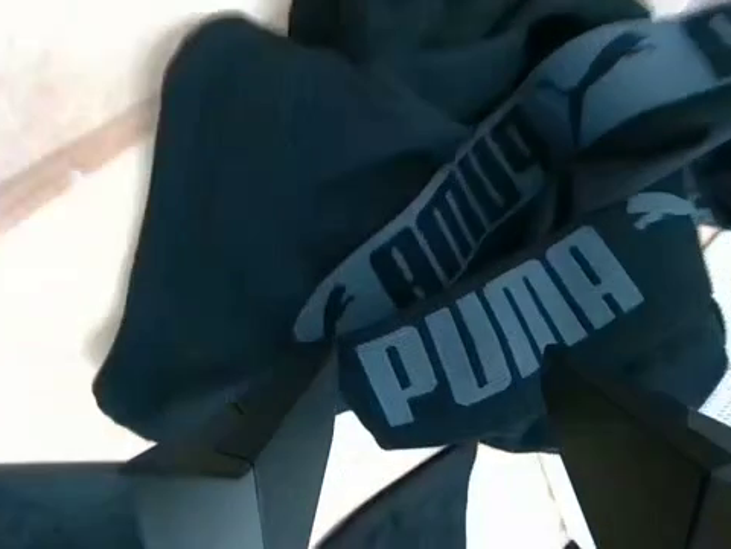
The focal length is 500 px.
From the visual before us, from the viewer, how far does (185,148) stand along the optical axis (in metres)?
0.123

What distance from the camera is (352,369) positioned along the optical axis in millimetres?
120

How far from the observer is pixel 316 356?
0.095 meters

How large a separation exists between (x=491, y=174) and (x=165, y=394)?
0.374ft

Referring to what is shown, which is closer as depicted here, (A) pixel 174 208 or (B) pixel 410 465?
(A) pixel 174 208

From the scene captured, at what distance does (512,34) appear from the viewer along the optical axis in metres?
0.153

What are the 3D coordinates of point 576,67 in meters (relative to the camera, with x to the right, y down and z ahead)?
(0.064, -0.062, 0.145)

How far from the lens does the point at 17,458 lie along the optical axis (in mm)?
138

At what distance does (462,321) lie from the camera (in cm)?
11.9

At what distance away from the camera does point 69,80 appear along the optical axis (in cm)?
10.9

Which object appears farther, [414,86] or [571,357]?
[414,86]

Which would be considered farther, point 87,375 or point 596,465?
point 87,375

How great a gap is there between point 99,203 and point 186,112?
30 mm

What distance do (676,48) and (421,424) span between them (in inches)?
5.13

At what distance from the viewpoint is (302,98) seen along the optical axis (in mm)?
128

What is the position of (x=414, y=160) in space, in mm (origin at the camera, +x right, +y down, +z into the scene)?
(15, -34, 148)

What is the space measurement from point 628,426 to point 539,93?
112 mm
